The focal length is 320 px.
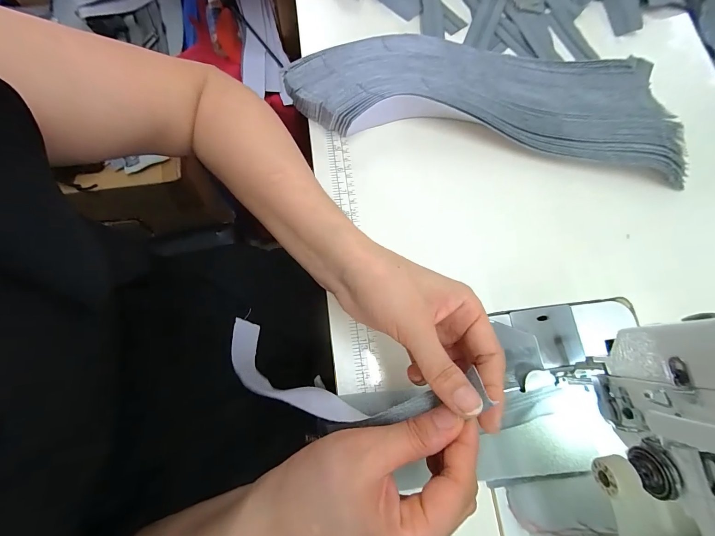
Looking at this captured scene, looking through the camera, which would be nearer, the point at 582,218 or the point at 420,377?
the point at 420,377

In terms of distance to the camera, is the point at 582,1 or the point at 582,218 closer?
the point at 582,218

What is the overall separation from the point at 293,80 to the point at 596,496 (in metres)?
0.472

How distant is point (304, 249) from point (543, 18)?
17.91 inches

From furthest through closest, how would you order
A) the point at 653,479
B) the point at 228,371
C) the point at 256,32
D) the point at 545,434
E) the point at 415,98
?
the point at 256,32, the point at 228,371, the point at 415,98, the point at 545,434, the point at 653,479

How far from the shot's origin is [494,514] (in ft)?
0.879

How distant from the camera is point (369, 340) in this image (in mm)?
297

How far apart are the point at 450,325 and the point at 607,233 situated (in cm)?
24.4

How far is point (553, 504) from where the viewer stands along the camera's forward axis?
0.876ft

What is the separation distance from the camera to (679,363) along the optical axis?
6.23 inches

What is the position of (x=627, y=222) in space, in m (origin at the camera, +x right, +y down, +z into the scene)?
(0.287, -0.049, 0.342)

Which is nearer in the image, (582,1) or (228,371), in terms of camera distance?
(228,371)

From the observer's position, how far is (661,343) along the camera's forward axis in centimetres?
16.6

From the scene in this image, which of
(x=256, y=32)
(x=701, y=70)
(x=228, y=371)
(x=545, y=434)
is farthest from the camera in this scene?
(x=256, y=32)

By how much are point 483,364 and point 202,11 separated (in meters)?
0.732

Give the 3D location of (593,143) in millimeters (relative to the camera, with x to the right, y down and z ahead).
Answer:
(254, -134, 345)

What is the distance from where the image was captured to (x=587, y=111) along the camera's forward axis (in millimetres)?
348

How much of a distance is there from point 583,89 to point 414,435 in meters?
0.401

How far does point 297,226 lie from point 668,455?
251mm

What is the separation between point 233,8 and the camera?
0.553 m

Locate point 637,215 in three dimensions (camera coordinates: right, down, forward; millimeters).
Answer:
(299, -56, 343)

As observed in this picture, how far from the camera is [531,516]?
0.264 meters

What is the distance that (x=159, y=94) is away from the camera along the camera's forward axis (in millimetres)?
232
